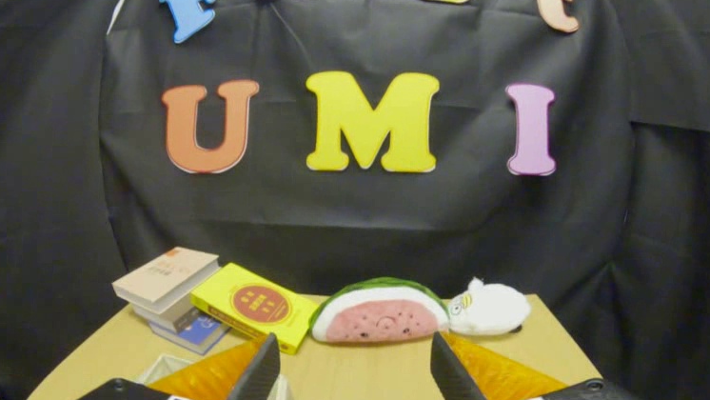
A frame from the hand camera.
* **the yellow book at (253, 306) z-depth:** 58.9 cm
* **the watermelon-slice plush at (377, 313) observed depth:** 57.1 cm
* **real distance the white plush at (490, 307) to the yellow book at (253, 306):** 50.3 cm
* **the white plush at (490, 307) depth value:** 56.9 cm
